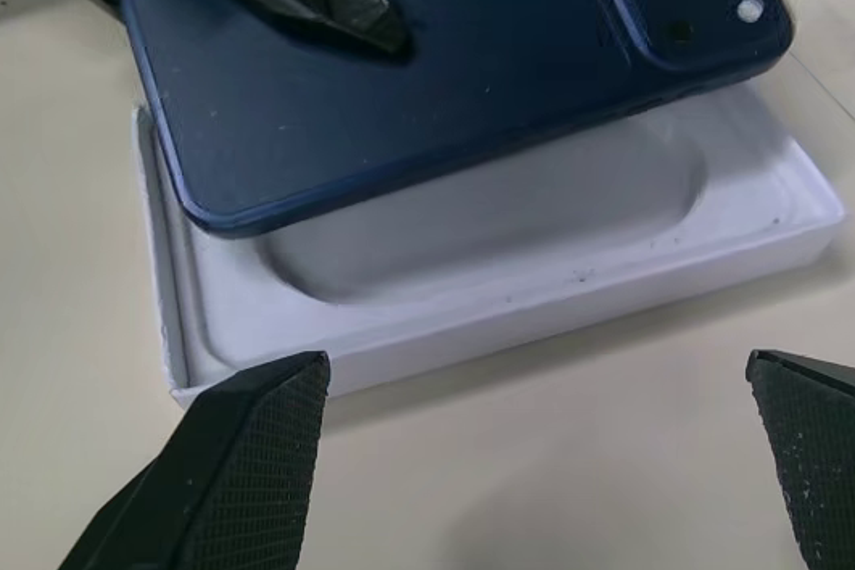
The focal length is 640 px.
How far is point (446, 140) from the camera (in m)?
0.150
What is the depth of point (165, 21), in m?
0.156
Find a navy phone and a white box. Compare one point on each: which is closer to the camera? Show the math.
Navy phone: at (594, 36), depth ≈ 15.6 cm
White box: at (691, 197), depth ≈ 18.8 cm
Comparison: 15.6 < 18.8
Answer: navy phone
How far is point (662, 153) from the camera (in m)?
0.197
